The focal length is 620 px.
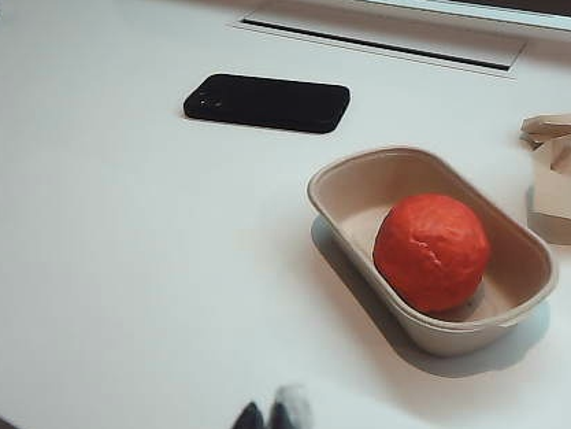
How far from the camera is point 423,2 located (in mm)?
846

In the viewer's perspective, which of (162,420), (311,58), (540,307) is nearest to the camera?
(162,420)

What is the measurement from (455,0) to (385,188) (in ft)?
1.355

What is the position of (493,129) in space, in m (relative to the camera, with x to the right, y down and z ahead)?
(0.201, -0.082, 0.586)

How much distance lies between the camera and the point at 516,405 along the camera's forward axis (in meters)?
0.360

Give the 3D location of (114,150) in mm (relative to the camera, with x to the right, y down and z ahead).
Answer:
(-164, -62, 609)

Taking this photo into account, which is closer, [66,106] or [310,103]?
[310,103]

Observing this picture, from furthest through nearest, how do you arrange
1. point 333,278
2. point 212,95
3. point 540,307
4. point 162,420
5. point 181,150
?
point 212,95
point 181,150
point 333,278
point 540,307
point 162,420

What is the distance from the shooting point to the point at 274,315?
1.407 ft

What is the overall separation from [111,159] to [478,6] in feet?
1.635

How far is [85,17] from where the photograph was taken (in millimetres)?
895

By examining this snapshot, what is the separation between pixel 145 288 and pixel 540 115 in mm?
384

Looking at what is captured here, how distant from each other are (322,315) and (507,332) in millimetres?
121

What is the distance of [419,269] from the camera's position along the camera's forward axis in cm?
37.7

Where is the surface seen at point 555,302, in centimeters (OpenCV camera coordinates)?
(18.2, 5.9, 41.6)

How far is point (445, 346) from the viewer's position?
370 millimetres

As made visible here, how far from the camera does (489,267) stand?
0.433m

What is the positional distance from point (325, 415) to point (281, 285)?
10.9 cm

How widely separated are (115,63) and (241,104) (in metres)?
0.217

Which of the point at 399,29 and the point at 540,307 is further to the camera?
the point at 399,29

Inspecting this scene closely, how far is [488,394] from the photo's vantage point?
14.45 inches

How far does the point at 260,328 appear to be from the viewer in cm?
42.1
